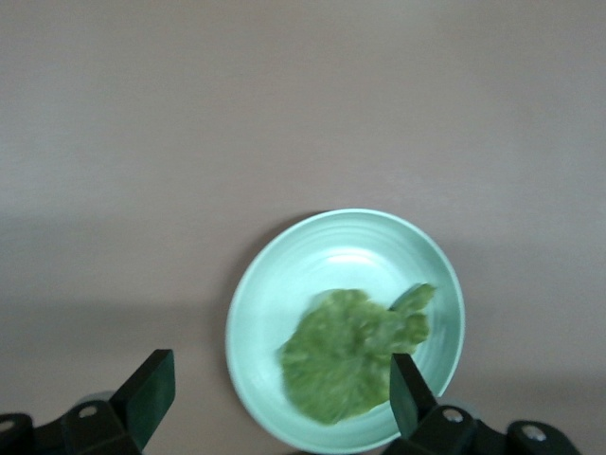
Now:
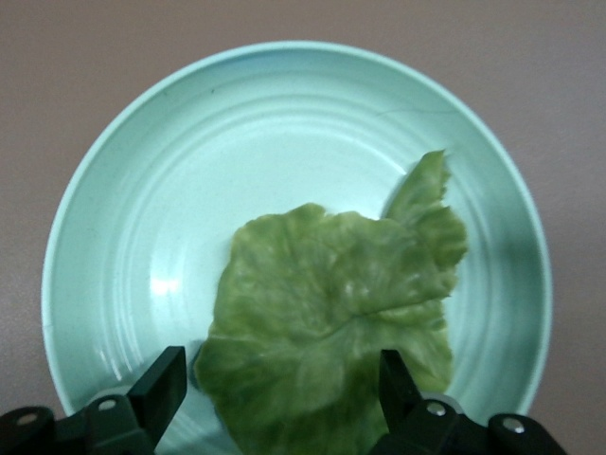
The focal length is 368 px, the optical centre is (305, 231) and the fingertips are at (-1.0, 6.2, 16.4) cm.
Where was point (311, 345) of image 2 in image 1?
[339, 361]
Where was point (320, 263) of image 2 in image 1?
[357, 323]
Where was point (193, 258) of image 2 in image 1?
[297, 299]
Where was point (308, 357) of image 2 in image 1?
[336, 366]
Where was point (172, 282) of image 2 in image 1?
[284, 307]
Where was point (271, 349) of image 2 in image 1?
[319, 357]
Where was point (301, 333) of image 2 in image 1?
[338, 353]
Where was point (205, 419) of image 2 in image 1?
[275, 378]
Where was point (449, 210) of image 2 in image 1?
[425, 318]
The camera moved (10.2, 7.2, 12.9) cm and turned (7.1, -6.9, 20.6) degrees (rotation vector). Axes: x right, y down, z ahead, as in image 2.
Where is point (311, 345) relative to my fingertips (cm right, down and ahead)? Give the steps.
Same point in image 1: (339, 361)
Lens distortion: small
Without the rotation = (339, 361) rotated by (-7.1, 6.9, -20.6) degrees = (443, 388)
Disparity in x = 443 − 311 = 132 px
Pixels from centre = 443 − 305 = 138 px
Depth = (focal length × move right − pixels from centre × move ahead) / disparity = (368 × 10.2 − 138 × 12.9) / 132 = (3753.6 − 1780.2) / 132 = 1973.4 / 132 = 15.0 cm
Right of the camera = (x − centre x) × depth / focal length = (311 − 305) × 15.0 / 368 = 0.2 cm
Down from the camera = (y − centre y) × depth / focal length = (345 − 231) × 15.0 / 368 = 4.6 cm
From the fingertips = (right, down, depth) − fingertips = (0.2, 4.6, 15.0) − (-1.0, 6.2, 16.4) = (1.2, -1.6, -1.4) cm
Between the fingers? maybe
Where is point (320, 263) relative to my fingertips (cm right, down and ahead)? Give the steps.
Same point in image 1: (357, 323)
Lens distortion: small
Without the rotation = (357, 323) rotated by (-7.1, 6.9, -20.6) degrees = (445, 341)
Disparity in x = 445 − 320 = 125 px
Pixels from centre = 445 − 305 = 140 px
Depth = (focal length × move right − pixels from centre × move ahead) / disparity = (368 × 10.2 − 140 × 12.9) / 125 = (3753.6 − 1806) / 125 = 1947.6 / 125 = 15.6 cm
Right of the camera = (x − centre x) × depth / focal length = (320 − 305) × 15.6 / 368 = 0.6 cm
Down from the camera = (y − centre y) × depth / focal length = (263 − 231) × 15.6 / 368 = 1.4 cm
From the fingertips = (right, down, depth) − fingertips = (0.6, 1.4, 15.6) − (-1.0, 6.2, 16.4) = (1.6, -4.8, -0.8) cm
Between the fingers? no
